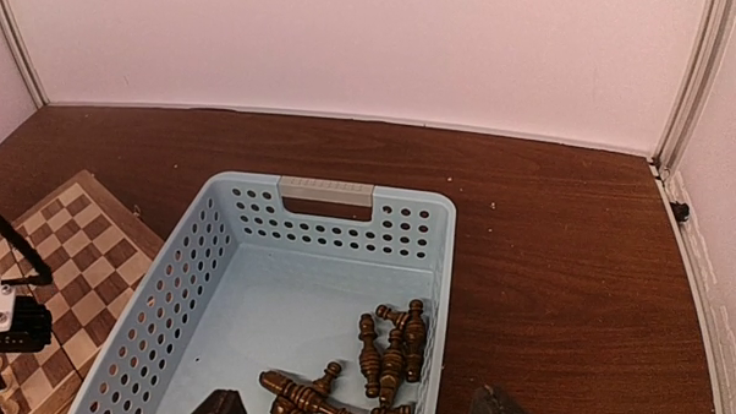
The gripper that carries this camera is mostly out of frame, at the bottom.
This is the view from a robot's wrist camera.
[INFO] the basket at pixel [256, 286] left-right relation to gripper: left
[INFO] the basket offset from the fingertips along pointing direction: 9.2 in
